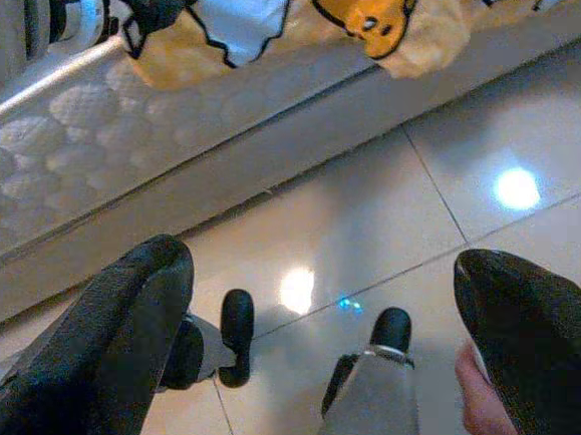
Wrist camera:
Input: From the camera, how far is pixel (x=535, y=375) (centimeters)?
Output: 7.2 cm
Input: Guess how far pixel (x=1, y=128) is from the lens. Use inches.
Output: 15.1 in
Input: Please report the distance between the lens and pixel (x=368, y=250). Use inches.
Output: 29.5 in
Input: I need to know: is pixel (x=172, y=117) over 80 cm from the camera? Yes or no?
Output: no
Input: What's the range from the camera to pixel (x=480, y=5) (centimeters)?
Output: 46.2 cm
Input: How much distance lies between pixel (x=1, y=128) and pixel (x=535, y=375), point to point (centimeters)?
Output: 46.0 cm
